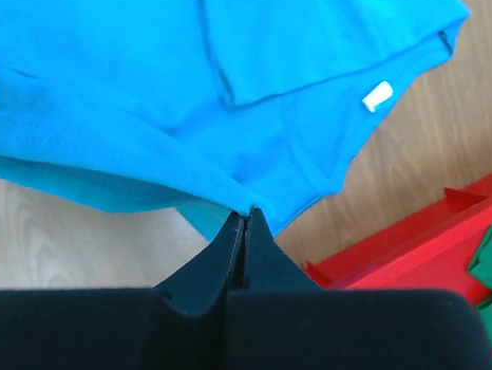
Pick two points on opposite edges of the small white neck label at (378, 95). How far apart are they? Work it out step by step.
Actual span ~ 2.8 cm
Edge pixels: (366, 106), (390, 85)
Span in pixels = sqrt((390 - 366)**2 + (106 - 85)**2) = 32 px
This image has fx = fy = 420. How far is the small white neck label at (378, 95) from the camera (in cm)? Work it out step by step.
Distance = focal length * actual span / span in pixels = 420 * 2.8 / 32 = 36.8 cm
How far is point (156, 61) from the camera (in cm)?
28.3
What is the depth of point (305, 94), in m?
0.32
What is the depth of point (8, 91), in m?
0.22
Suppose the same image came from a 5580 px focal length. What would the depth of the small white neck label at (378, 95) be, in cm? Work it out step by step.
Distance = focal length * actual span / span in pixels = 5580 * 2.8 / 32 = 488.2 cm
